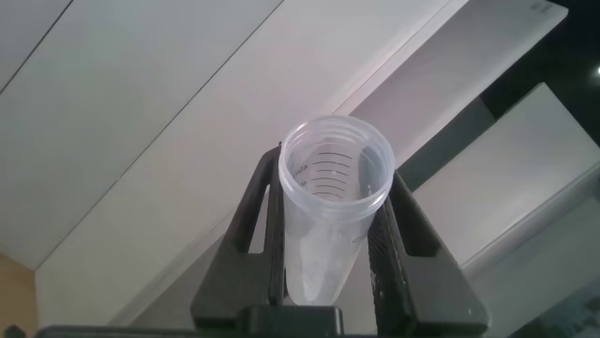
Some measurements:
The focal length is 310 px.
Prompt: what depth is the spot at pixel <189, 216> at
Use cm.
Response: 82.1 cm.

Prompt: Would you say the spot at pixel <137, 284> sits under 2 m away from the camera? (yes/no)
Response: Yes.

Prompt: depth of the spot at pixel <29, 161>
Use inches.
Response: 37.3 in.

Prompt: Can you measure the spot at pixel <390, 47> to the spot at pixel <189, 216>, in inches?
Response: 25.5 in.

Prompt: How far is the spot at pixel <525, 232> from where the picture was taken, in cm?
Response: 117.7 cm.

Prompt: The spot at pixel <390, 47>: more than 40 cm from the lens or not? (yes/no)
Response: Yes.

